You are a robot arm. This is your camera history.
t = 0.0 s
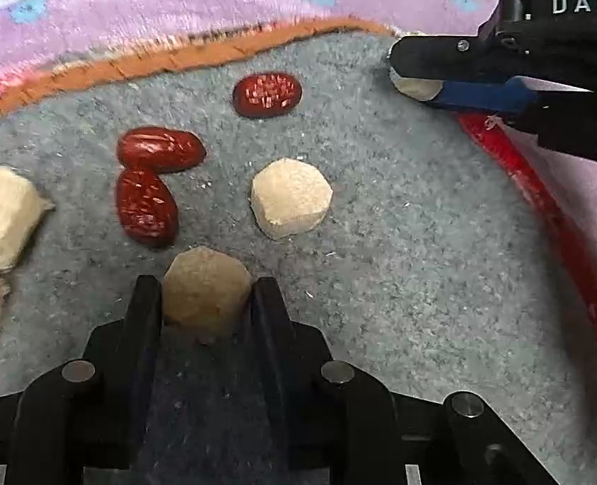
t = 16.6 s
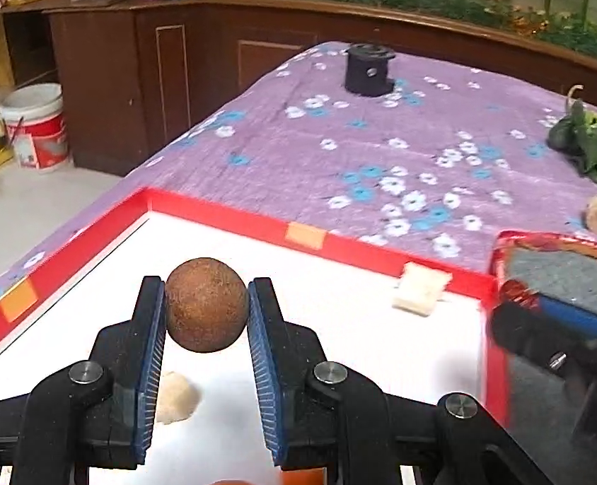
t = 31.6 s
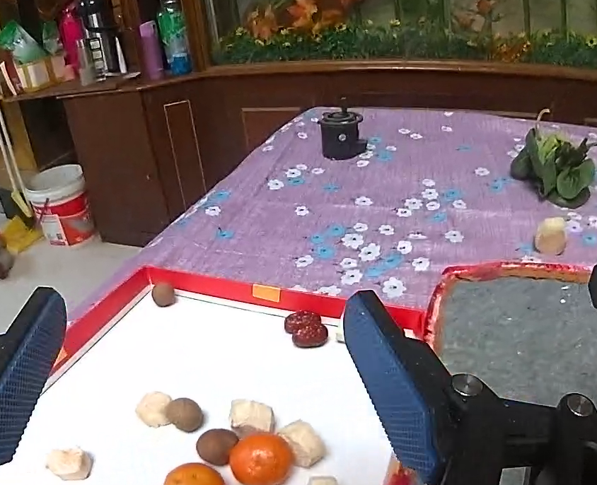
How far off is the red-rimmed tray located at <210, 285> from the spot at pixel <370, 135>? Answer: 0.47 m
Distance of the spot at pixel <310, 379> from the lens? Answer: 0.31 m
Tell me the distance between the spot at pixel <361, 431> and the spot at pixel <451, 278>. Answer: 0.18 m
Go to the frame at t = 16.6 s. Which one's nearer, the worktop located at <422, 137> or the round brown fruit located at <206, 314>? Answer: the round brown fruit
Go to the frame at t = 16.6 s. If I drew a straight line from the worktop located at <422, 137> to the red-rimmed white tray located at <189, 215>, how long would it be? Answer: 0.30 m
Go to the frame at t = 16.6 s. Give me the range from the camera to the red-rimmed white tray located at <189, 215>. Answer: 0.31 m
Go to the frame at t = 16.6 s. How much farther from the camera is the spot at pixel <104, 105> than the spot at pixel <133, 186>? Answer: 1.16 m
